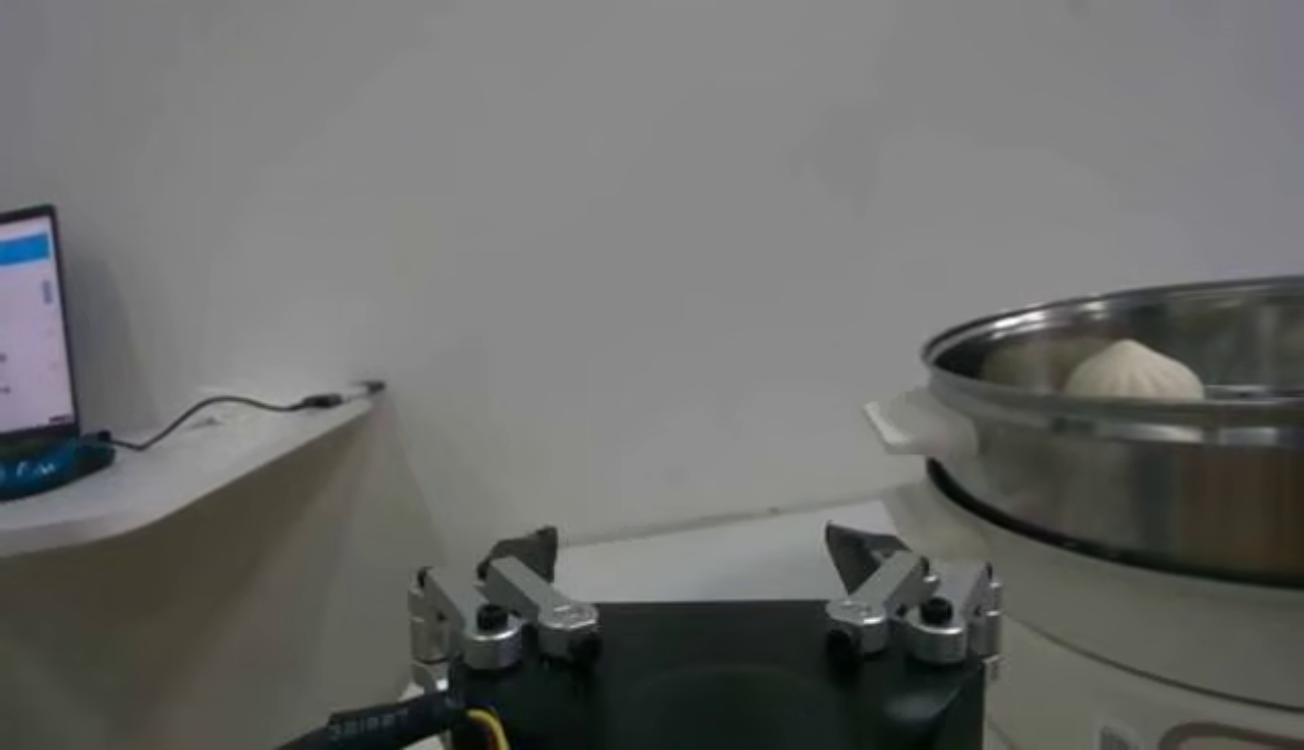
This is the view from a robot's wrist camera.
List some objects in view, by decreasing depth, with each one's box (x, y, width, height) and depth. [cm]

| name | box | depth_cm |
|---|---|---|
| laptop | [0, 206, 79, 251] | 68.3 |
| white steamed bun | [1064, 340, 140, 59] | 41.2 |
| metal steamer pot | [866, 277, 438, 310] | 25.6 |

